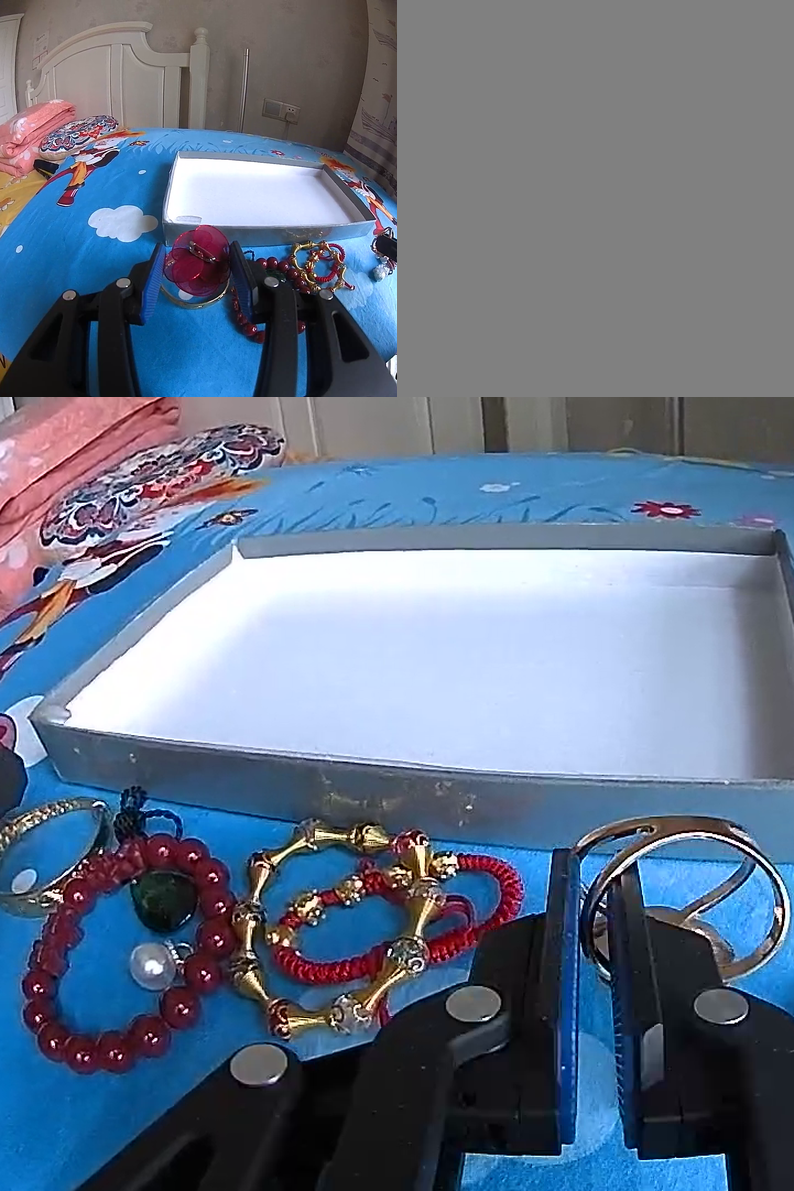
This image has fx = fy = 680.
**Question:** Say the depth of point [654, 794]. Reply in plain English.
**Answer:** The depth is 163 millimetres.

**Question:** camera to the tray near [425, 798] distance pls
Reply in plain English.
**Answer:** 194 millimetres.

**Question:** How far is the tray near [425, 798] located from point [707, 1172]? Reply in plain English.
**Answer:** About 123 millimetres, straight-line.

